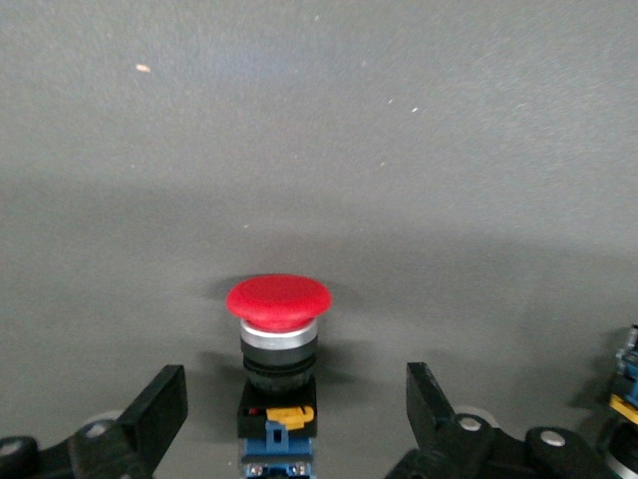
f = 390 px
Operator: Which is more close to camera, pixel (120, 94) or pixel (520, 416)? Answer in JSON.
Robot: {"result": "pixel (120, 94)"}
Operator: Which is more close to camera, pixel (95, 132) or pixel (190, 397)? Answer in JSON.
Robot: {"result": "pixel (95, 132)"}
Operator: Which is more close to camera, pixel (21, 41) or pixel (613, 321)? Answer in JSON.
Robot: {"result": "pixel (21, 41)"}
